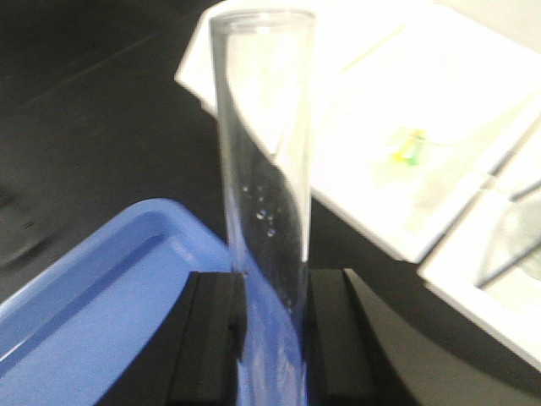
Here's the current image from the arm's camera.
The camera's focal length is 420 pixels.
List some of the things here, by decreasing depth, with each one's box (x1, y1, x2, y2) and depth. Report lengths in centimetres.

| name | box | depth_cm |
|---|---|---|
| small yellow green object | [391, 129, 426, 166] | 44.8 |
| blue plastic tray | [0, 199, 229, 406] | 35.2 |

